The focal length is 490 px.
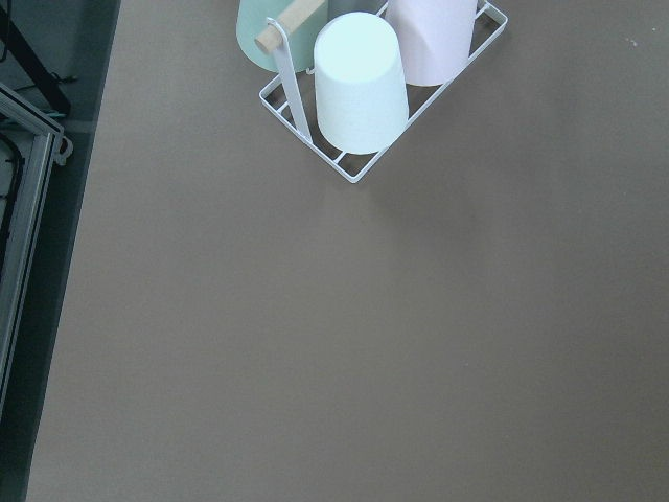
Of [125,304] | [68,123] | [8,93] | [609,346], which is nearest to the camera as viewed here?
[609,346]

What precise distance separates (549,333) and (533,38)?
29.3cm

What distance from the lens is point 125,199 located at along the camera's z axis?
0.483 meters

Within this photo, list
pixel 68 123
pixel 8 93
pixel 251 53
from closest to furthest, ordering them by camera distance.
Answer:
pixel 251 53
pixel 8 93
pixel 68 123

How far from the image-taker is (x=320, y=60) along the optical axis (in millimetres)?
324

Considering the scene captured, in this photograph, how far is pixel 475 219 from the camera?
1.502 feet

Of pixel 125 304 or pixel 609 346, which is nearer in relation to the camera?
pixel 609 346

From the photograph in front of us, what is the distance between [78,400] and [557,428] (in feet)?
1.413

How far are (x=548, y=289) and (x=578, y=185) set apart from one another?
10.4 cm

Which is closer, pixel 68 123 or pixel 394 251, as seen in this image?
pixel 394 251

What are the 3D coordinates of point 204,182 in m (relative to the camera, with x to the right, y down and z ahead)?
(-0.129, -0.071, 0.482)

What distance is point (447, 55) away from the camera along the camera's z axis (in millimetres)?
376

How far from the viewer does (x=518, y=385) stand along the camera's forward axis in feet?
1.404

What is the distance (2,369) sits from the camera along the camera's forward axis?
1.208 m

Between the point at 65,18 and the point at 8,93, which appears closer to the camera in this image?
the point at 8,93

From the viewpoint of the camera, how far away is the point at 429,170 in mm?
470

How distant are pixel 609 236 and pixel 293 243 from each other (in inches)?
11.56

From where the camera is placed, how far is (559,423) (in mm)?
420

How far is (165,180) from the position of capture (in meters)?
0.485

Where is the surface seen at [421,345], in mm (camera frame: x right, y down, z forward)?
(78, 83, 440)

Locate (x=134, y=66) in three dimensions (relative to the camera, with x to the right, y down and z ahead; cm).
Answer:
(-21.1, -19.7, 51.0)

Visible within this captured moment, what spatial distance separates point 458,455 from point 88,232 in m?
0.405

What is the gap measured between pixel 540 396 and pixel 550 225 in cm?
15.5
